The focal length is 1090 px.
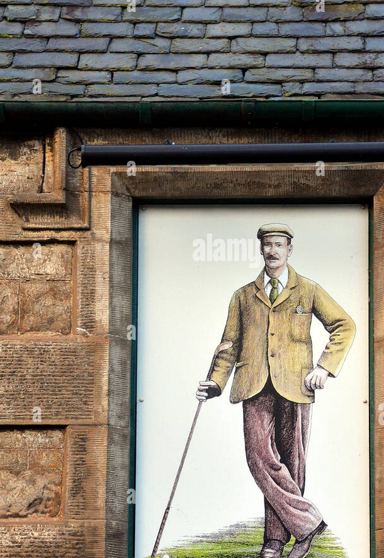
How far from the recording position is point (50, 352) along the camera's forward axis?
6420 mm

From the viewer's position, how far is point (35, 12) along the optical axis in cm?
702

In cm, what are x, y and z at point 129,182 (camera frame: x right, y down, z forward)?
(-38, -59, 670)

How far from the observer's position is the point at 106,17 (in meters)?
6.98

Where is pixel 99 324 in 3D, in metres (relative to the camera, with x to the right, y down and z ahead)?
(-0.54, 0.27, 6.45)

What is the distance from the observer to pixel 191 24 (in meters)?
6.90

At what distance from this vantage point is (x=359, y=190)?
21.8 feet

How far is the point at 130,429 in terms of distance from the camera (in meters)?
6.51

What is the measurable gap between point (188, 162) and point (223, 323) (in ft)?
3.35

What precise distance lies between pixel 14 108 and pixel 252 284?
178cm

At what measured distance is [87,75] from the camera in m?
6.73

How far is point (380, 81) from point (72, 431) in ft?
9.20

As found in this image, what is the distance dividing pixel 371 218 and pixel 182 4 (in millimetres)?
1841

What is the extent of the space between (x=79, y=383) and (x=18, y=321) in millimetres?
548

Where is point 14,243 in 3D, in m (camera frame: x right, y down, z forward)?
(-1.07, -0.21, 6.60)

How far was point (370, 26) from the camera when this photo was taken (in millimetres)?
6845

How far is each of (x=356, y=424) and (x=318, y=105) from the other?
1910 millimetres

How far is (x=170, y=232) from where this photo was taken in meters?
6.80
